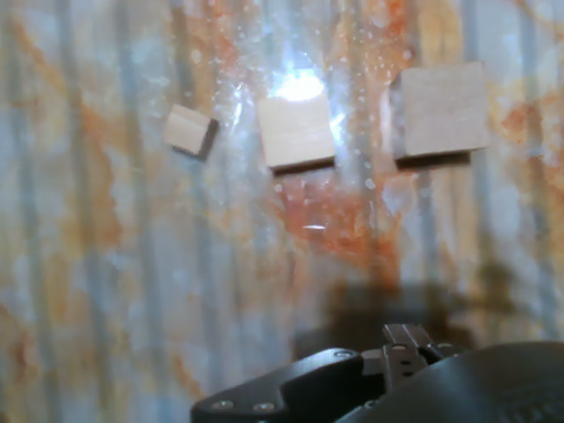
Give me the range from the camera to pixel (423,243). 42.2 cm
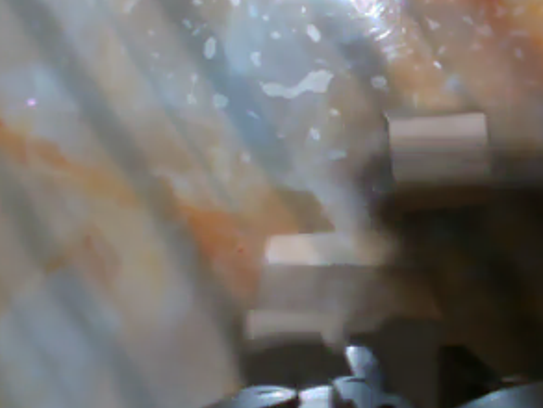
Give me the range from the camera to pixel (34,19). 29.6 cm
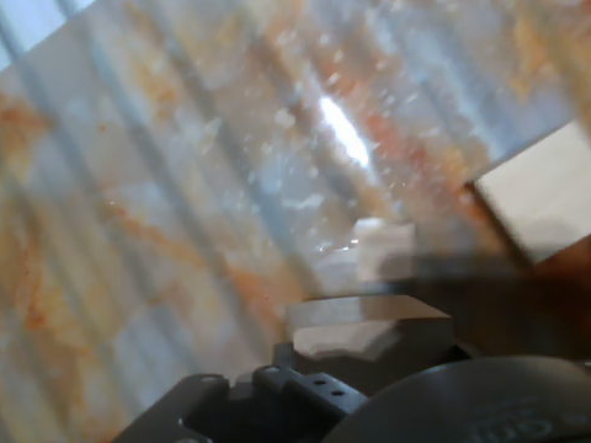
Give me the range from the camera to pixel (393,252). 28.9 cm
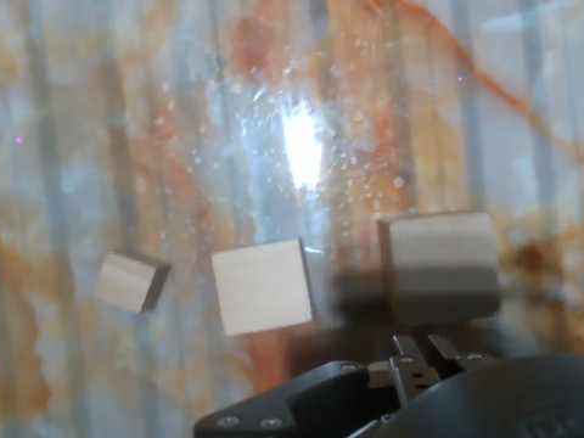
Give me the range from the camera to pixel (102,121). 36.3 cm
